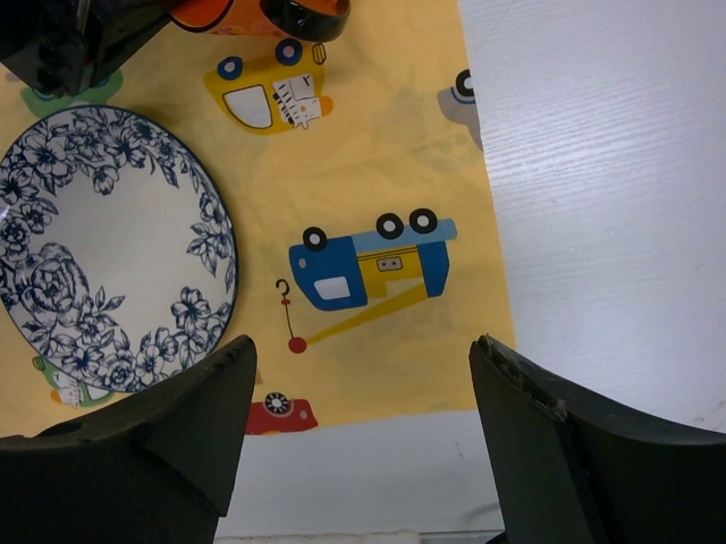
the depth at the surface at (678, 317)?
27.8 centimeters

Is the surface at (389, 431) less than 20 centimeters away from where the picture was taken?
no

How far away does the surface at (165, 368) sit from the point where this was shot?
34.5 centimeters

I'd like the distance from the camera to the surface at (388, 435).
33.3 centimeters

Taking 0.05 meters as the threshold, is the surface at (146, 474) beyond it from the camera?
yes

